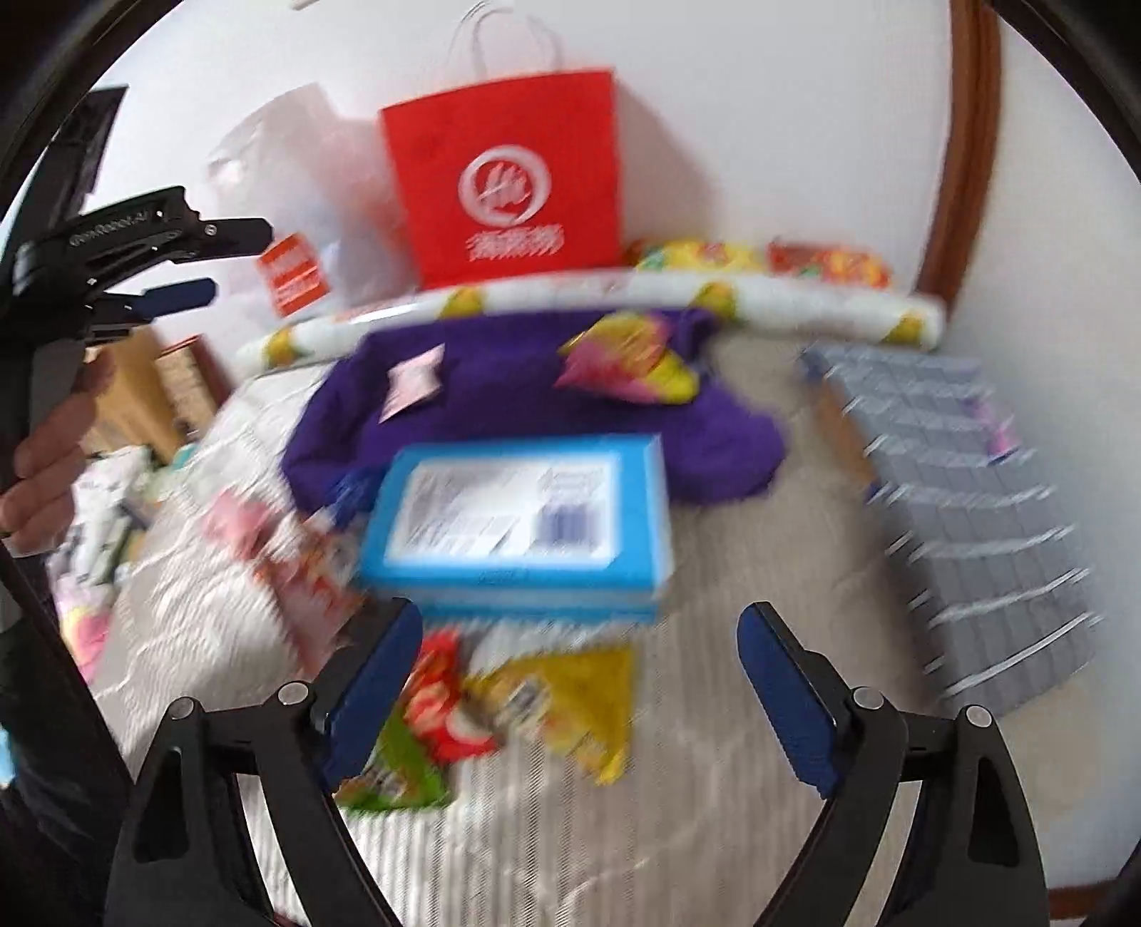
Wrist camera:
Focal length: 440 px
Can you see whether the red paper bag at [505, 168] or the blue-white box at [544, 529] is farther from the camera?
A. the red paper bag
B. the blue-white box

A. the red paper bag

